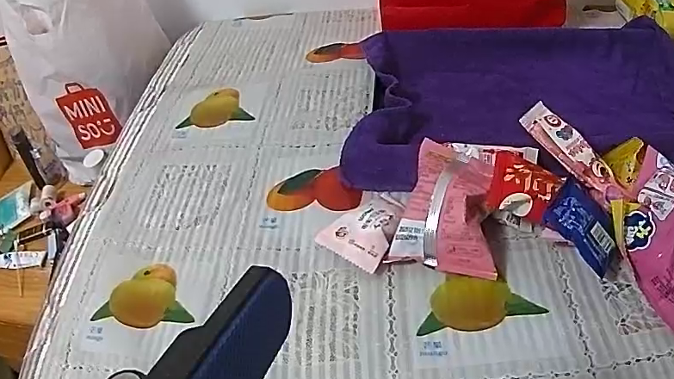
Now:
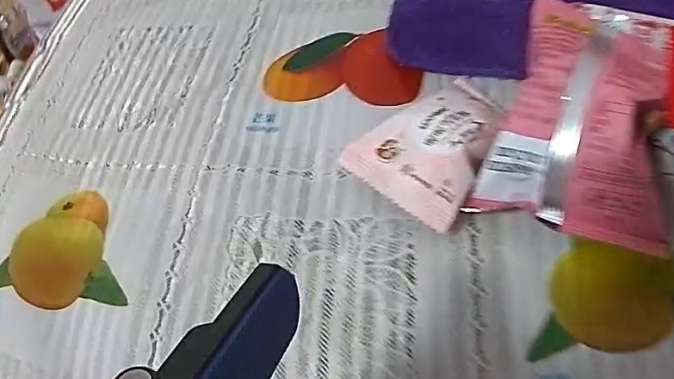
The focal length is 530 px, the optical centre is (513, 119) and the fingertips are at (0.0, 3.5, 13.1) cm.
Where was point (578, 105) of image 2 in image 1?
[438, 200]
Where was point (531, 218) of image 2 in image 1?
[421, 264]
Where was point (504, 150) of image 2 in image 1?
[403, 228]
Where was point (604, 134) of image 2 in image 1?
[452, 214]
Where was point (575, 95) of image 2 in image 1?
[437, 195]
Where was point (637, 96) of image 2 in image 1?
[468, 193]
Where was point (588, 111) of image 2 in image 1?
[443, 203]
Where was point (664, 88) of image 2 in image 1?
[487, 187]
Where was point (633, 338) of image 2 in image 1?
[478, 323]
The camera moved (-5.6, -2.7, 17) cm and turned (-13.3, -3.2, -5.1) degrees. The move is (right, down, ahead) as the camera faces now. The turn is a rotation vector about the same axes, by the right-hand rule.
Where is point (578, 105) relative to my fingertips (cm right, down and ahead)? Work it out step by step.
Match in image 1: (438, 200)
Lens distortion: small
With the camera's turn undone = (438, 200) rotated by (13.3, 3.2, 5.1) degrees = (467, 71)
Shift in x = 467 - 578 = -111 px
Pixels from centre = 467 - 513 = -46 px
Depth = (focal length · move right - pixels from centre · move ahead) / shift = (530 · (-5.6) - (-46) · 17) / (-111) = (-2968 - (-782)) / (-111) = -2186 / (-111) = 19.7 cm
Right of the camera = (x - centre x) · depth / focal length = (578 - 513) · 19.7 / 530 = 2.4 cm
Down from the camera = (y - centre y) · depth / focal length = (105 - 119) · 19.7 / 530 = -0.5 cm
From the fingertips = (right, down, depth) - fingertips = (2.4, -0.5, 19.7) - (0.0, 3.5, 13.1) = (2.4, -4.0, 6.6) cm
Between the fingers? no
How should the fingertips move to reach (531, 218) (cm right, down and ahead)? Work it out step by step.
Match in image 1: (421, 264)
Lens distortion: too large to triangulate
Depth by eye ≈ 21.0 cm
Right of the camera = (x - centre x) · depth / focal length = (531 - 513) · 21.0 / 530 = 0.7 cm
Down from the camera = (y - centre y) · depth / focal length = (218 - 119) · 21.0 / 530 = 3.9 cm
From the fingertips = (right, down, depth) - fingertips = (0.7, 3.9, 21.0) - (0.0, 3.5, 13.1) = (0.7, 0.4, 7.9) cm
Between the fingers? no
